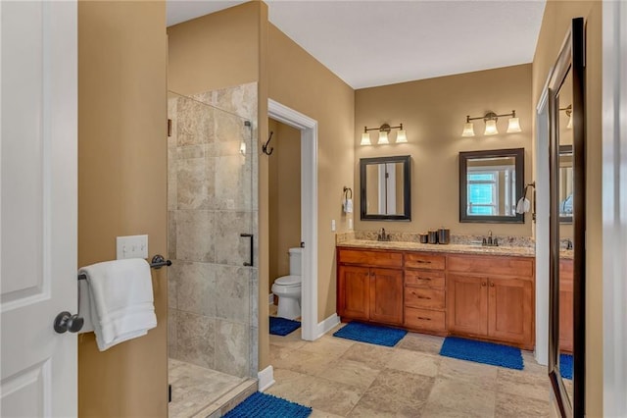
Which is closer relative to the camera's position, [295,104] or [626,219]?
[626,219]

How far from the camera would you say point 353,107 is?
15.1 feet

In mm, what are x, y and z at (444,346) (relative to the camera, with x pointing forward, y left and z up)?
(3420, -1233, -1298)

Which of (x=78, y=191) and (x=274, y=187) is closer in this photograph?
(x=78, y=191)

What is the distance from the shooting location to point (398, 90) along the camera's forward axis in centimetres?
439

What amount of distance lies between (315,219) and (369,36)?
1.73m

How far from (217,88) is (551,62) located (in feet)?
7.56

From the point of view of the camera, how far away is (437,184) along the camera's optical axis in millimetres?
4207

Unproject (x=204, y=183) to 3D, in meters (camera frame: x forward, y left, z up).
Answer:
(2.78, 0.84, 0.19)

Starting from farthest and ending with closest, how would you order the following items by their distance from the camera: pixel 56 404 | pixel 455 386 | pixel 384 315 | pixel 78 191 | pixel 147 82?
pixel 384 315
pixel 455 386
pixel 147 82
pixel 78 191
pixel 56 404

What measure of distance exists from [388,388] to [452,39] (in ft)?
9.69

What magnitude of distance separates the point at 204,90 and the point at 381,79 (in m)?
2.23

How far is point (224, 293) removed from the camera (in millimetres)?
2740

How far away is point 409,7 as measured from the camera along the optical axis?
8.85 feet

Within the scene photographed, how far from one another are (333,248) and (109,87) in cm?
297

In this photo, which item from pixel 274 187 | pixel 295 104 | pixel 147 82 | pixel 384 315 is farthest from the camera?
pixel 274 187

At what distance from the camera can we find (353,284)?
4078 millimetres

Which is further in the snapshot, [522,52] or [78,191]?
[522,52]

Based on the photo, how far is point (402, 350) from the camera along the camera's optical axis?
3350 mm

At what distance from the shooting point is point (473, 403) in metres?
2.46

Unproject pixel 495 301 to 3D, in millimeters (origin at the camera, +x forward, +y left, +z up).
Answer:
(3445, -1726, -879)

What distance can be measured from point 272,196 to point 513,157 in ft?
9.73

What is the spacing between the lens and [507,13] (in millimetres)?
2787
